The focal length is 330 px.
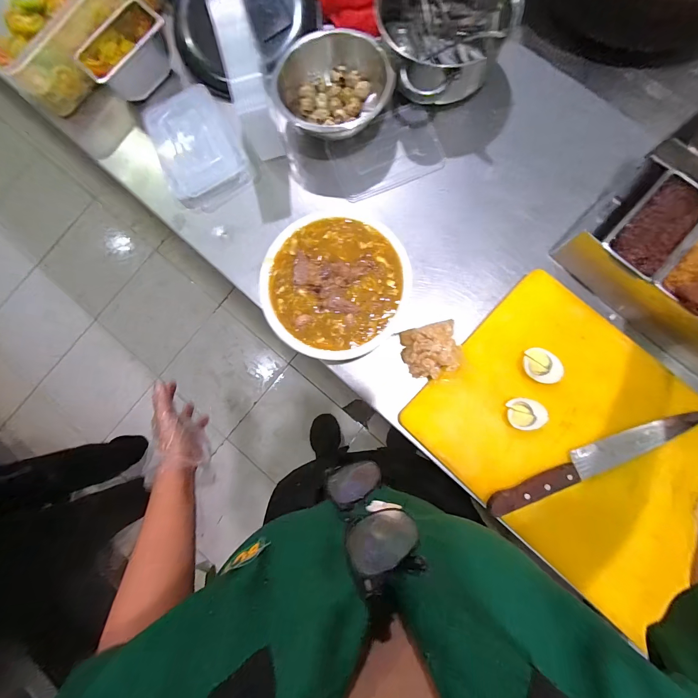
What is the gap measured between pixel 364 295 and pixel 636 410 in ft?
1.304

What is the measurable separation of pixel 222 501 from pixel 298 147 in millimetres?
1314

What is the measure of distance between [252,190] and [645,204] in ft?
1.834

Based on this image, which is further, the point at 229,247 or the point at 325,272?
the point at 229,247

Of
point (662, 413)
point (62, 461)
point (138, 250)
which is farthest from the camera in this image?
point (138, 250)

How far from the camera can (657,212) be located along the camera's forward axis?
42.4 cm

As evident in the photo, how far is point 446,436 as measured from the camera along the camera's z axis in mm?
463

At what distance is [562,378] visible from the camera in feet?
1.517

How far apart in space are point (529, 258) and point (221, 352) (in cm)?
130.3

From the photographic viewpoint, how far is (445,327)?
1.562ft

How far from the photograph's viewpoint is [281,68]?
0.504 meters

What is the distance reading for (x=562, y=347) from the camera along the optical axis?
0.467 meters

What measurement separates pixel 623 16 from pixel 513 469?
741mm

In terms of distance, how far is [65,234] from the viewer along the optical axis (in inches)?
71.88

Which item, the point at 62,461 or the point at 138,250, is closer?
the point at 62,461

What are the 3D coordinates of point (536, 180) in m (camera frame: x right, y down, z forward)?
(0.297, -0.267, 0.528)

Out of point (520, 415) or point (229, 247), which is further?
point (229, 247)

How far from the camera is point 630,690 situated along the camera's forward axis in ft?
0.477

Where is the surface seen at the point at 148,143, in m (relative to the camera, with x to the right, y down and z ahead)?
(-0.340, -0.348, 0.565)

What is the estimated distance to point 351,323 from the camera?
442 millimetres

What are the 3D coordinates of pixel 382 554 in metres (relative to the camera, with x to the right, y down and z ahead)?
(0.018, 0.108, 0.176)

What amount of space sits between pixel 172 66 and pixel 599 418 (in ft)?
2.902

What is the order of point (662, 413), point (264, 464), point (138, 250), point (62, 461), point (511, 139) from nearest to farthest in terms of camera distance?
point (662, 413) → point (511, 139) → point (62, 461) → point (264, 464) → point (138, 250)
